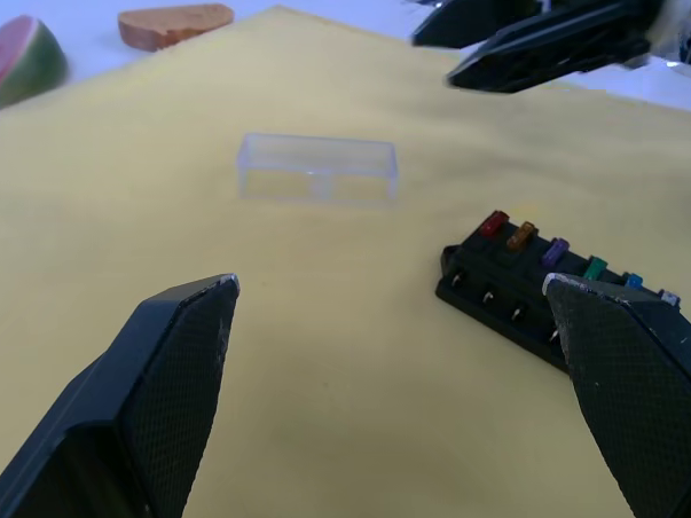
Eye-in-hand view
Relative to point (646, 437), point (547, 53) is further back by 127 millimeters.
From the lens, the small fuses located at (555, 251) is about 202 millimeters away.
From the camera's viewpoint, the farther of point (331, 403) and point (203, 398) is point (331, 403).
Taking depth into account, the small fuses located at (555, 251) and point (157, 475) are 187 millimeters apart.
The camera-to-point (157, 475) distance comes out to 63 millimeters.
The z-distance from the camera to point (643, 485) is 69 millimeters.
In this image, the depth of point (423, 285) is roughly 232 millimeters.
